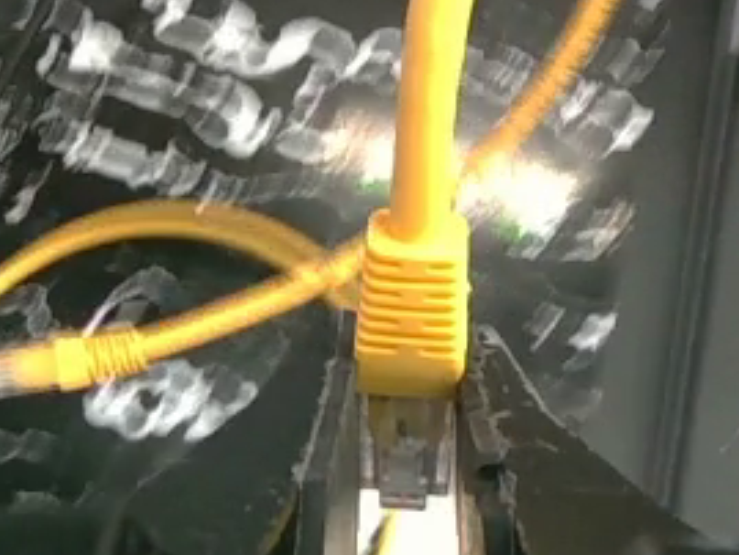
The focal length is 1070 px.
(1) How far away does the point at x=402, y=465 sit from the point where this was shot? Tell me briefly.
Solution: Close to 13.2 cm.
(2) What is the range offset of the point at x=495, y=295 behind the point at x=424, y=473? Tell me briefly.
Solution: The point at x=495, y=295 is 34.3 cm farther back.
(3) Estimate the depth separation of the point at x=295, y=336 relative to the point at x=539, y=545. Tell me briefly.
Solution: by 37.9 cm
(4) Depth of the point at x=298, y=141 from the viewer? Tell me briefly.
Solution: That's 48.4 cm.
